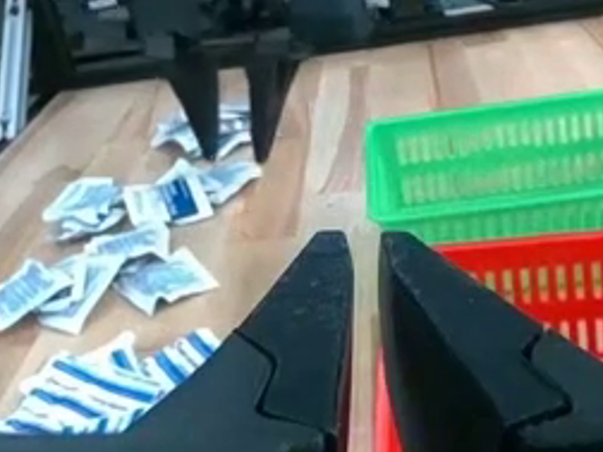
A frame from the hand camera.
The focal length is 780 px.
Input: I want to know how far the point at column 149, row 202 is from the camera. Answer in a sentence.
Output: The image puts the point at column 149, row 202 at a depth of 515 mm.
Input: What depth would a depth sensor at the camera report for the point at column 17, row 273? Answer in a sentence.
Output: The range from the camera to the point at column 17, row 273 is 457 mm.
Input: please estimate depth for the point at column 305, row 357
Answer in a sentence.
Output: The estimated depth of the point at column 305, row 357 from the camera is 72 mm.
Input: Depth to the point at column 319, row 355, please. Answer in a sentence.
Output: The camera sees the point at column 319, row 355 at a depth of 72 mm.
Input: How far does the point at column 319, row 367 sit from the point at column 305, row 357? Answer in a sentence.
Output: The distance of the point at column 305, row 357 from the point at column 319, row 367 is about 2 mm.
